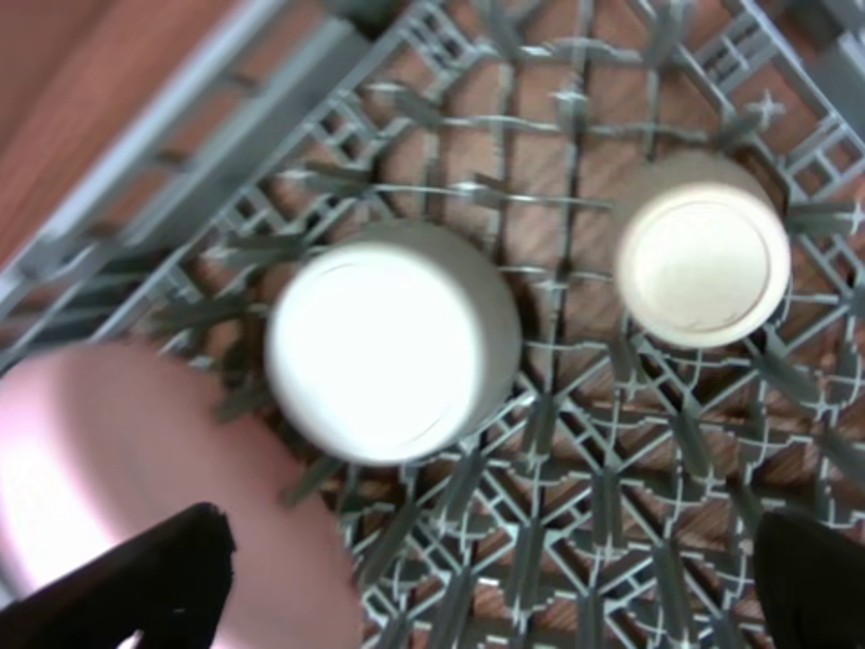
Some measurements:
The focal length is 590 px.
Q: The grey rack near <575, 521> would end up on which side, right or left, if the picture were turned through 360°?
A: right
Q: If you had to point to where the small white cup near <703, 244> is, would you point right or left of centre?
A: right
